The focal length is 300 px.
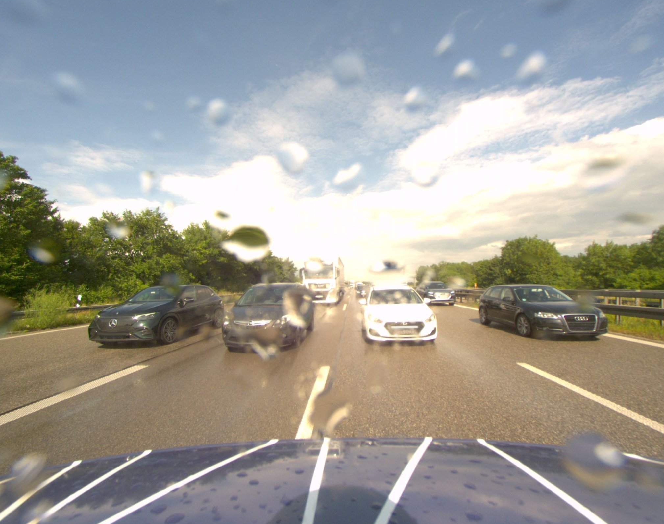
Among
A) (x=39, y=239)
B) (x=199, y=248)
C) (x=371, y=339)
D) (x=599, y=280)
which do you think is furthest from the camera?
(x=599, y=280)

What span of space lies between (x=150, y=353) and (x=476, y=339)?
884 centimetres

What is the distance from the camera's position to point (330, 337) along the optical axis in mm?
9140

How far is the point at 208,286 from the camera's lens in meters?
36.4

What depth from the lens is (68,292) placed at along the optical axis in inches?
649

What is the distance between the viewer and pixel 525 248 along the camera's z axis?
63.5m

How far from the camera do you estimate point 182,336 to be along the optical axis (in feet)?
28.0

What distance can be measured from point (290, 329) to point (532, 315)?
6.21 m

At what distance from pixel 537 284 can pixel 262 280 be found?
5276 cm

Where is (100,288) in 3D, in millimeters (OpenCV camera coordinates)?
(-15141, 1797, 19253)

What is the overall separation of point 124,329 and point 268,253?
1968 inches

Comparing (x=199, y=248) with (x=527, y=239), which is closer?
(x=199, y=248)

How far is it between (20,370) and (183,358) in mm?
3234

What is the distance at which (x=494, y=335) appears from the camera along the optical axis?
8791 mm

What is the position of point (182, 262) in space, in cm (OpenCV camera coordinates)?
(-1529, 20, 3039)

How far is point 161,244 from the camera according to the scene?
2819 centimetres

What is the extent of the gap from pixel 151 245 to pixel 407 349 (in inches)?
1307

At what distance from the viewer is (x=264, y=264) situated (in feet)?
185

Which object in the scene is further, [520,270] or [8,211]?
[520,270]

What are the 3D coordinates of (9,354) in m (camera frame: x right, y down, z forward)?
(-8.57, 2.47, 7.62)

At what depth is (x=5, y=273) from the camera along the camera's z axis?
1451cm

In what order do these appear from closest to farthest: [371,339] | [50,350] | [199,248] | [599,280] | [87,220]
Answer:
[371,339] → [50,350] → [87,220] → [199,248] → [599,280]

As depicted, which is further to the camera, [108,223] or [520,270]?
[520,270]
